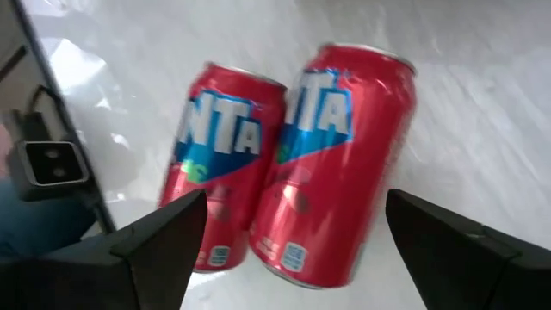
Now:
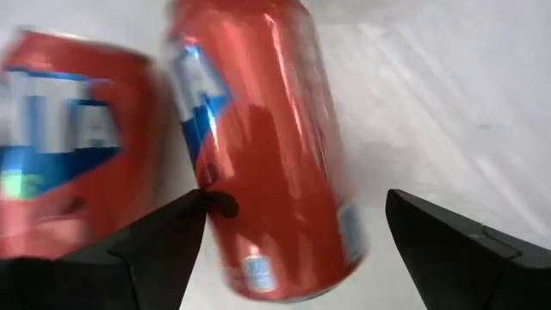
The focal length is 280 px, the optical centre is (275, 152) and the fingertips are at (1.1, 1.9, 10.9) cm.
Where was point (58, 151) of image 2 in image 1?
[223, 152]
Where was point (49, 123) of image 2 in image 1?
[221, 131]
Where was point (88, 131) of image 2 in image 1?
[244, 140]
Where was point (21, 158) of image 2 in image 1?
[195, 152]
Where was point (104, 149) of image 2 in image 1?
[250, 155]
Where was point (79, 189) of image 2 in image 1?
[230, 182]
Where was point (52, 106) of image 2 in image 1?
[225, 119]
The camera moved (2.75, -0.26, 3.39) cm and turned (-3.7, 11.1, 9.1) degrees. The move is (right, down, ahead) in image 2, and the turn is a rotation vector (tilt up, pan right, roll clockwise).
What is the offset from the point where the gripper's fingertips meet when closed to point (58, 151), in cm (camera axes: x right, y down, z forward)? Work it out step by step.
In image 1: (223, 152)
Lens distortion: small
With the camera's turn undone = (223, 152) rotated by (3.7, -11.1, -9.1) degrees = (163, 147)
Shift in x = 163 - 58 = 105 px
Pixels from centre = 163 - 275 = -112 px
Depth = (focal length · move right - pixels from centre · move ahead) / shift = (280 · 2.75 - (-112) · 3.39) / 105 = (770 - (-379.68)) / 105 = 1149.68 / 105 = 10.9 cm
Right of the camera ≈ -8.6 cm
Down from the camera ≈ 0.0 cm
From the fingertips = (right, down, depth) - fingertips = (-8.6, 0.0, 10.9) - (1.1, 1.9, 10.9) = (-9.7, -1.9, 0.0) cm
If I closed now, would that point be between the fingertips? no
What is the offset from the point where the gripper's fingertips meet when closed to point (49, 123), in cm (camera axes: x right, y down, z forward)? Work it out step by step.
In image 1: (221, 131)
Lens distortion: small
With the camera's turn undone = (221, 131) rotated by (3.7, -11.1, -9.1) degrees = (157, 125)
Shift in x = 157 - 49 = 108 px
Pixels from centre = 157 - 275 = -118 px
Depth = (focal length · move right - pixels from centre · move ahead) / shift = (280 · 2.75 - (-118) · 3.39) / 108 = (770 - (-400.02)) / 108 = 1170.02 / 108 = 10.8 cm
Right of the camera ≈ -8.9 cm
Down from the camera ≈ -1.1 cm
From the fingertips = (right, down, depth) - fingertips = (-8.9, -1.1, 10.8) - (1.1, 1.9, 10.9) = (-10.0, -3.0, -0.1) cm
If I closed now, would that point be between the fingertips? no
